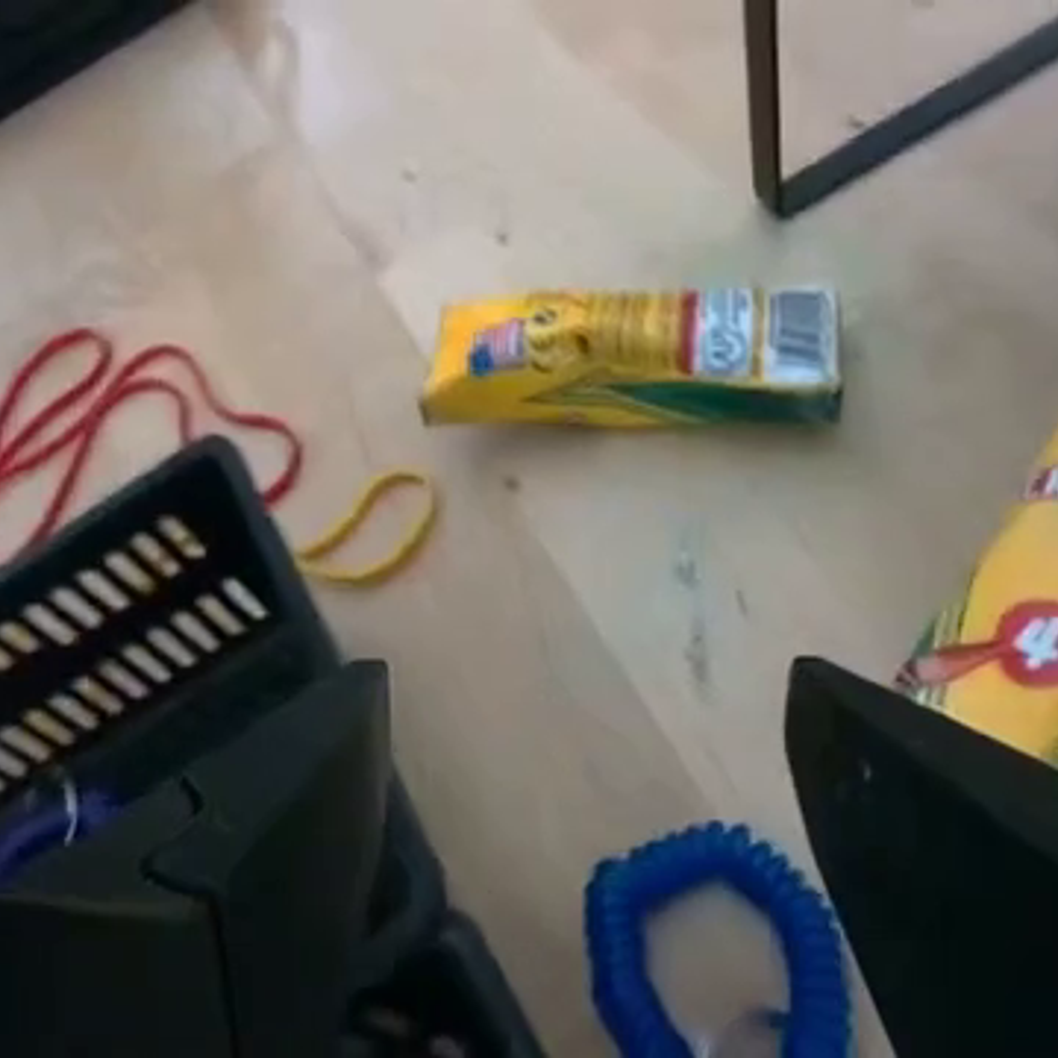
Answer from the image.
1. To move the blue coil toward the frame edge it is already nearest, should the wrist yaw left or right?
Left
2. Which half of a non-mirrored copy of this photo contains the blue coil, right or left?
Right
